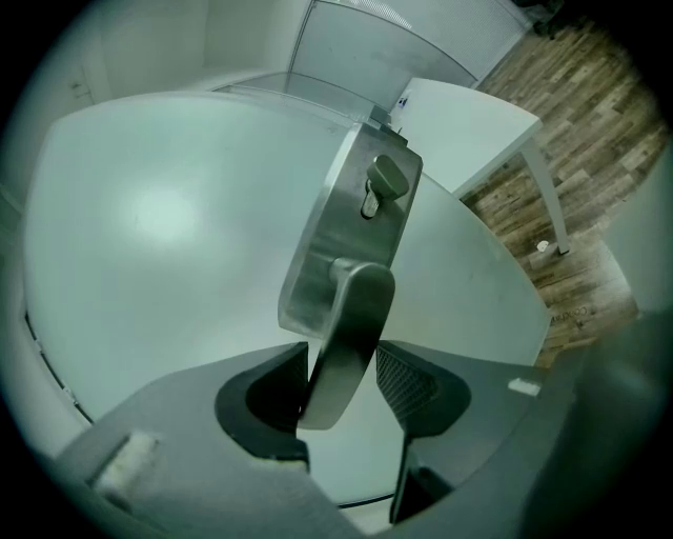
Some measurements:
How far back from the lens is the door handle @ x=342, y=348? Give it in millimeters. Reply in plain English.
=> Looks like 91 mm.
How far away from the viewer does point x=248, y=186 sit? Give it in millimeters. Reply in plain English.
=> About 479 mm from the camera.
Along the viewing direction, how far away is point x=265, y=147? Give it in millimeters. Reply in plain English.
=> Approximately 579 mm.
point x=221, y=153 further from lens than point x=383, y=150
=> yes
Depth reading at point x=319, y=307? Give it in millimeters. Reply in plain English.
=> It's about 126 mm away.
